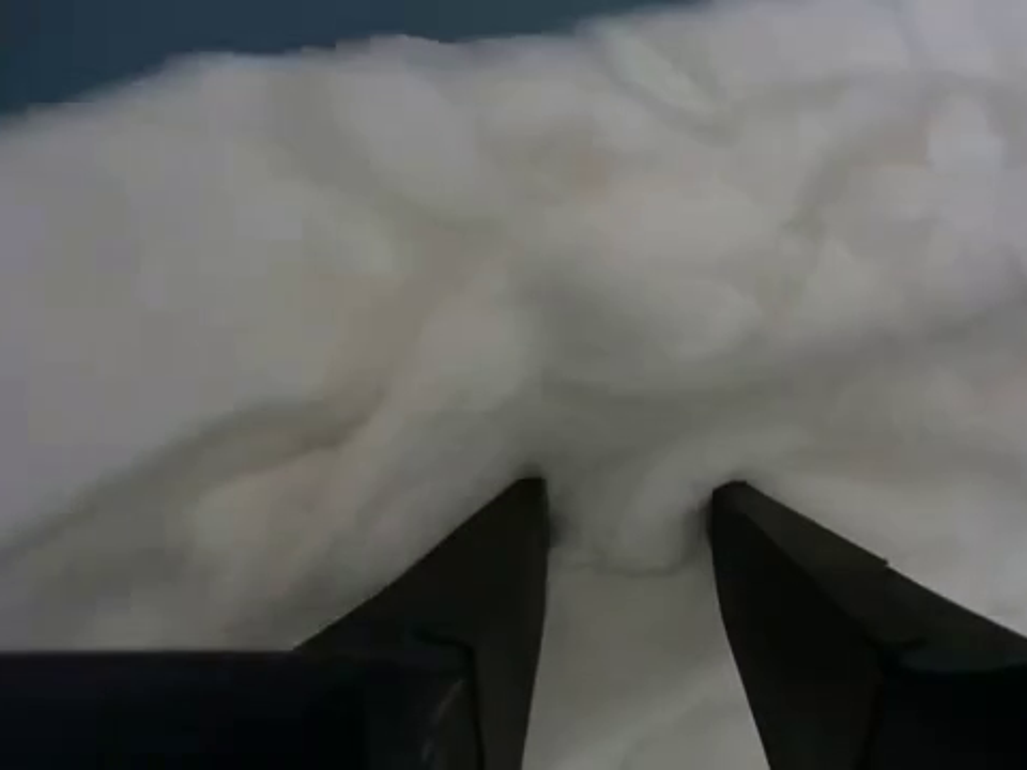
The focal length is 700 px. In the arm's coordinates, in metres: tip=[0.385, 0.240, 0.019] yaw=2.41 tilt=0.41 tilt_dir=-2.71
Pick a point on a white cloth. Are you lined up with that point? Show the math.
White cloth: at (627, 463)
Going straight down, the gripper lands at: (641, 510)
Error right in the picture ≈ -0.002 m
Error up in the picture ≈ 0.007 m
Picture right, in the arm's axes = (cos(yaw), sin(yaw)) = (cos(2.41), sin(2.41)) = (-0.744, 0.668)
Picture up, in the arm's axes = (-sin(yaw), cos(yaw)) = (-0.668, -0.744)
Move = error right × picture right + error up × picture up = -0.002 × (-0.744, 0.668) + 0.007 × (-0.668, -0.744) = (-0.003, -0.007) m
Target = tip + move = (0.385, 0.240) + (-0.003, -0.007) = (0.382, 0.233) m
Length of the move = √((-0.003)² + (-0.007)²) = 0.008 m
Lined up (within 0.02 m)? 0.008 < 0.02, so yes
